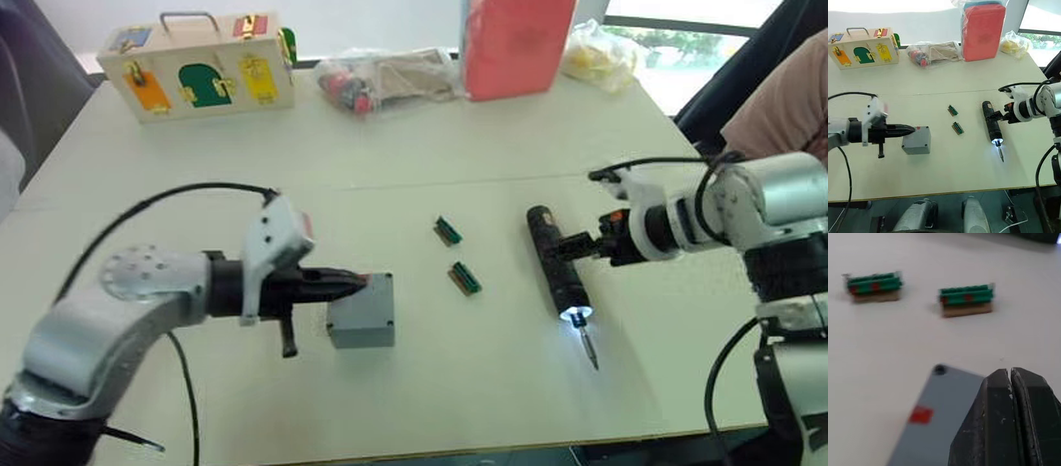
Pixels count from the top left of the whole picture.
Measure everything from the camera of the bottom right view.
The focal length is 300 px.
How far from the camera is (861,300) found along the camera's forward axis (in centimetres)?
28.2

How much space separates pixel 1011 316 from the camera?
262mm

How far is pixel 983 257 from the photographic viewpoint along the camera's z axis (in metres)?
0.311

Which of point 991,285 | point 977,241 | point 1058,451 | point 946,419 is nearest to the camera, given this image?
point 1058,451

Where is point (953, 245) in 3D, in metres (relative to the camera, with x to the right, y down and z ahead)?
(0.010, -0.112, 0.325)

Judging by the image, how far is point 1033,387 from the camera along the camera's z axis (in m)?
0.074

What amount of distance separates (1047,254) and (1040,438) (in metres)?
0.289

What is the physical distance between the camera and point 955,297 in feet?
0.841

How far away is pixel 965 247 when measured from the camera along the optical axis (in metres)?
0.323

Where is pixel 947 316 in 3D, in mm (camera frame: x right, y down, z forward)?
(3, -29, 262)

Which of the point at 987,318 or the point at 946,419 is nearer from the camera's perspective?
the point at 946,419

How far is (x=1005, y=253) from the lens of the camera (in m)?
0.312

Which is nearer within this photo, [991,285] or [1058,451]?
[1058,451]

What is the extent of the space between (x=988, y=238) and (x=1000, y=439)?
304 mm

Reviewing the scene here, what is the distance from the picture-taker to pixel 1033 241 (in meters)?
0.322

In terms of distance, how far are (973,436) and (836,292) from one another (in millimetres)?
261

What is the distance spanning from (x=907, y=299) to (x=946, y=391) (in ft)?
0.462
